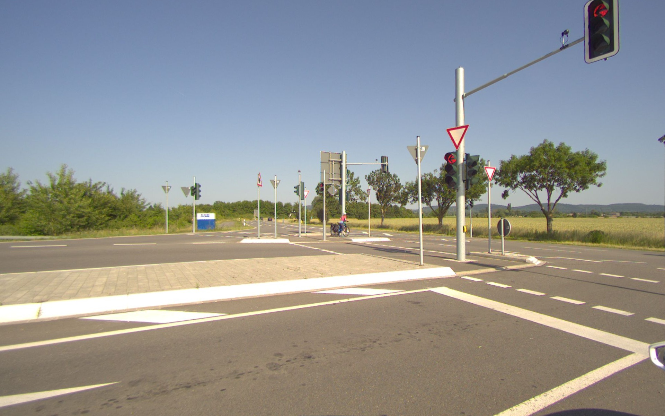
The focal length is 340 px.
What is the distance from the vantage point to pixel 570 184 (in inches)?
1217

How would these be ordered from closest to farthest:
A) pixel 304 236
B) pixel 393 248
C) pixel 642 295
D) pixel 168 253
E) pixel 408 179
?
pixel 642 295
pixel 168 253
pixel 393 248
pixel 304 236
pixel 408 179

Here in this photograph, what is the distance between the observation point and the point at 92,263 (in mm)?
8571

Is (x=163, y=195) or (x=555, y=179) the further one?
(x=555, y=179)

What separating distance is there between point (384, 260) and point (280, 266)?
2.96 metres

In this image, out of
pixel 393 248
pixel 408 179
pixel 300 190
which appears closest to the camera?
pixel 393 248

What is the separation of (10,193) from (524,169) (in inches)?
1926

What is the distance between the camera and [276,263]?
27.1 ft

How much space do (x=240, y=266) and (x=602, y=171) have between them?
37386 millimetres

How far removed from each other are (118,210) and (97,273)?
3339cm

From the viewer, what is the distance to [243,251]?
1197 cm

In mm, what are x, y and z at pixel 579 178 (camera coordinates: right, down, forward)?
(24741, -3080, 34454)

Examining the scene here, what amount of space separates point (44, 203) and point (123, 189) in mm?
8988

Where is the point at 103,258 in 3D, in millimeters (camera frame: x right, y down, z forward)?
(-6462, 1282, 9526)

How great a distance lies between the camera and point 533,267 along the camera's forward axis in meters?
9.30

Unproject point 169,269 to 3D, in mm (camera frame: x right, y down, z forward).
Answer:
(-3460, 1177, 7128)

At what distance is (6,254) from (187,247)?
491cm

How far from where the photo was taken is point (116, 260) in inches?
357

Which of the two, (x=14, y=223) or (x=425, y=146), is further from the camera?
(x=14, y=223)

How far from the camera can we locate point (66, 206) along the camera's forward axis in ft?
87.9

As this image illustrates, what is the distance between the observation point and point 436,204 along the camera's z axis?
46.7 m

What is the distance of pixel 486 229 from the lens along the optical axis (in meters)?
39.2
